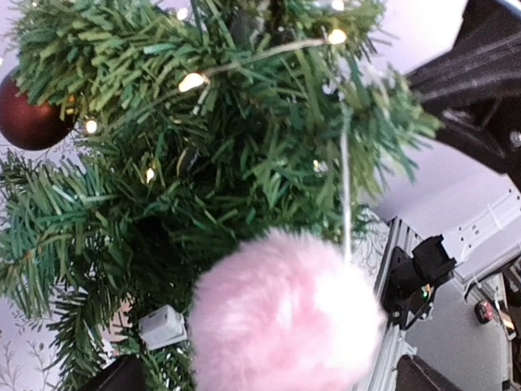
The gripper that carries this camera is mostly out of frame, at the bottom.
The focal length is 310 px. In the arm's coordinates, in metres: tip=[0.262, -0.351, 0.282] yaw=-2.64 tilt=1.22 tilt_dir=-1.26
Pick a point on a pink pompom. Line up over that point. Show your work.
Pink pompom: pixel (287, 318)
Spot straight below the gripper: (268, 376)
Gap right in the image ≈ -0.016 m (measured parallel to the ground, though from here the point appears right of the landing spot)
Gap up in the image ≈ 0.004 m
Image right, in the arm's axes = (cos(yaw), sin(yaw)) = (cos(-2.64), sin(-2.64)) = (-0.877, -0.481)
Image up, in the arm's axes = (-sin(yaw), cos(yaw)) = (0.481, -0.877)
Move = gap right · image right + gap up · image up = -0.016 · (-0.877, -0.481) + 0.004 · (0.481, -0.877) = (0.016, 0.004) m
Target = tip + move = (0.262, -0.351) + (0.016, 0.004) = (0.278, -0.347) m
Distance to move = √(0.016² + 0.004²) = 0.016 m
Lined up to begin with (within 0.02 m)? 0.016 < 0.02, so yes
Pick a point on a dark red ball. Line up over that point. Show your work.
Dark red ball: pixel (29, 126)
Spot straight below the gripper: (268, 376)
Gap right in the image ≈ -0.118 m
Gap up in the image ≈ 0.080 m
Image right, in the arm's axes = (cos(yaw), sin(yaw)) = (cos(-2.64), sin(-2.64)) = (-0.877, -0.481)
Image up, in the arm's axes = (-sin(yaw), cos(yaw)) = (0.481, -0.877)
Move = gap right · image right + gap up · image up = -0.118 · (-0.877, -0.481) + 0.080 · (0.481, -0.877) = (0.142, -0.013) m
Target = tip + move = (0.262, -0.351) + (0.142, -0.013) = (0.404, -0.364) m
Distance to move = √(0.142² + (-0.013)²) = 0.143 m
Lined up to begin with (within 0.02 m)? 0.143 ≥ 0.02, so no
